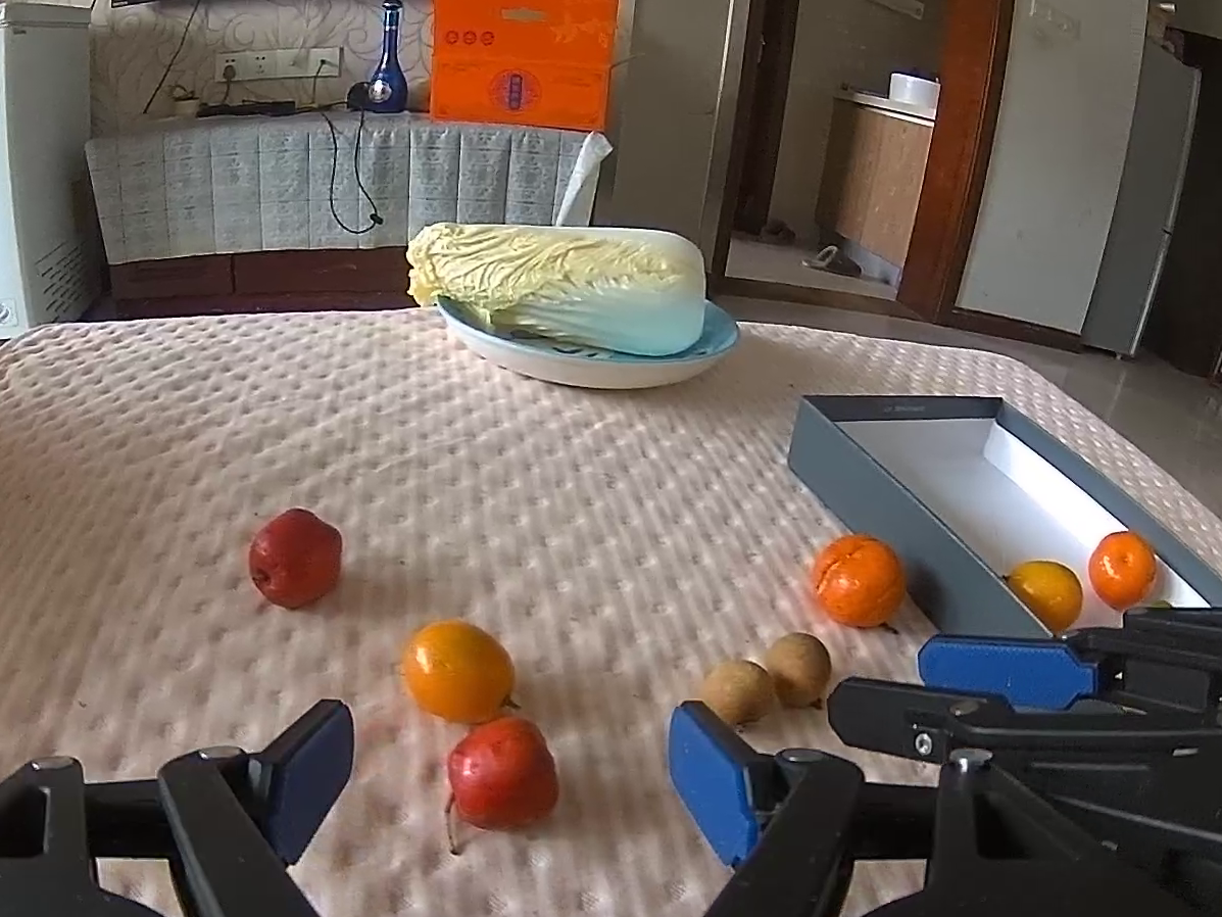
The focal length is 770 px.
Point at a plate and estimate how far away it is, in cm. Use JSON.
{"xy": [597, 364], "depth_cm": 42.2}
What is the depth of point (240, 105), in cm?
175.1
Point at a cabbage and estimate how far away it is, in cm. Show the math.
Location: (567, 292)
Opposite edges: (409, 279), (706, 296)
Size in the image = √((706 − 409)² + (296 − 279)²) = 297 px
Actual size ≈ 19.5 cm
Distance from the camera = focal length × actual size / size in the image = 770 × 19.5 / 297 = 50.6 cm
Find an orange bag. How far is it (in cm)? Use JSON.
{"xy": [523, 47], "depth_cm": 145.3}
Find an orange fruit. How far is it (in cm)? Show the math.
Location: (459, 672)
Opposite edges: (404, 648), (511, 696)
Size in the image = √((511 − 404)² + (696 − 648)²) = 117 px
Actual size ≈ 3.7 cm
Distance from the camera = focal length × actual size / size in the image = 770 × 3.7 / 117 = 24.4 cm
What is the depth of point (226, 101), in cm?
176.0
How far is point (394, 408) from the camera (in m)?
0.42
